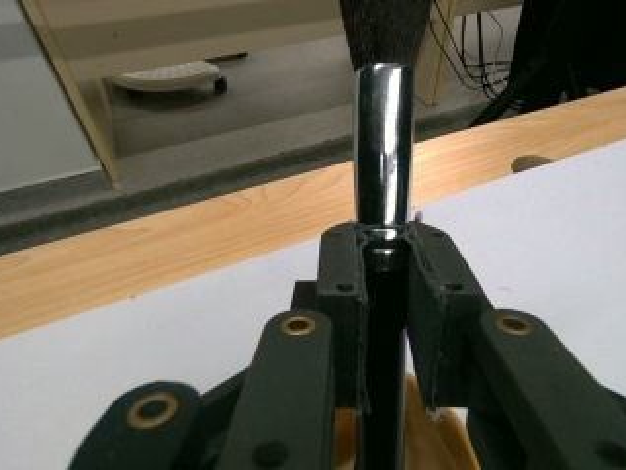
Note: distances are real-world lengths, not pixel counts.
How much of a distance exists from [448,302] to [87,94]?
145.5 cm

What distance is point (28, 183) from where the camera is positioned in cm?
125.9

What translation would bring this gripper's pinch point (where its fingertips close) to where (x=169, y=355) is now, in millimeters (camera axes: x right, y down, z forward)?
(-96, 59, 127)

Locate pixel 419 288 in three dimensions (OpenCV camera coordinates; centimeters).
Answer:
(2.1, 1.1, 8.4)

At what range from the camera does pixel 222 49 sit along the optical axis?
1.237 metres

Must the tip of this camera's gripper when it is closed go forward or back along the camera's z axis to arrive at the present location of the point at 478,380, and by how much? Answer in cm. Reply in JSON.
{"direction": "back", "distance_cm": 4.2}

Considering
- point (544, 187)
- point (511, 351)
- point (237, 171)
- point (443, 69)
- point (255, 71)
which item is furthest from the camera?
point (255, 71)

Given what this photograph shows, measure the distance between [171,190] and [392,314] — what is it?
52.23 inches

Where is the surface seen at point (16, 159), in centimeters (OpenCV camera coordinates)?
(-80.4, -20.5, 120.0)

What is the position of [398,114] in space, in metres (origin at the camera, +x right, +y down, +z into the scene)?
(0.017, -0.024, 0.084)

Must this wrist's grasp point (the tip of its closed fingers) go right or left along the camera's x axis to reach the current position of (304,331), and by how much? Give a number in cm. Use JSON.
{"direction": "left", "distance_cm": 1.8}

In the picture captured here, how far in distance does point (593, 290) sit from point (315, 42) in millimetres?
2096

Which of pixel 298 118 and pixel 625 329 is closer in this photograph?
pixel 625 329

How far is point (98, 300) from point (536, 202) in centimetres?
32.2

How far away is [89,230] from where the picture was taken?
1235mm

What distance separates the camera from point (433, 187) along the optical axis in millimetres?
360

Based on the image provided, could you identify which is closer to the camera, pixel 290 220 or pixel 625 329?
pixel 625 329

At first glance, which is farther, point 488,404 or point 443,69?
point 443,69

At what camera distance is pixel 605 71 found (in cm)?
115.1

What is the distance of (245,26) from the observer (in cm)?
121.5

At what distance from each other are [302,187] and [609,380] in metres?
0.256

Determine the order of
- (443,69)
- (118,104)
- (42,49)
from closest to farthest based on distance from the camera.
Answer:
(42,49) → (443,69) → (118,104)

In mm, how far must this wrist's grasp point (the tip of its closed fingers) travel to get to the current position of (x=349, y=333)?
39

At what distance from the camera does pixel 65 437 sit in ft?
0.695

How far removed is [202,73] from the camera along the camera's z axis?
5.398 ft

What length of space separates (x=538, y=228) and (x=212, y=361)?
236 mm

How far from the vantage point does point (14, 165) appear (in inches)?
47.55
